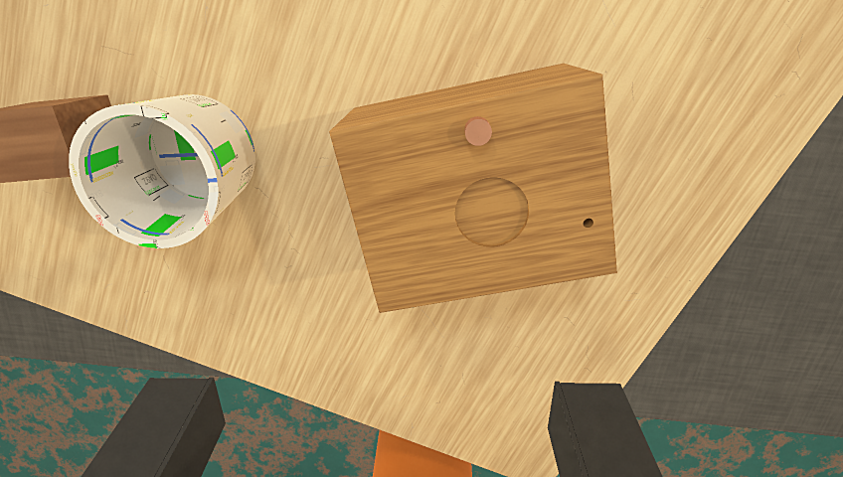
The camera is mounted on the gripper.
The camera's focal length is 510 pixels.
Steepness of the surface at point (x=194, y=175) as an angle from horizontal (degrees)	0
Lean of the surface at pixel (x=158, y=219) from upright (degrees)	3
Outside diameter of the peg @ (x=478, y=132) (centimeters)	1
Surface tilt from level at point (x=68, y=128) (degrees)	90
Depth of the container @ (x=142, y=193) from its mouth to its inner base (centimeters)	6
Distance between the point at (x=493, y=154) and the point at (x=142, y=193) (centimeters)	19
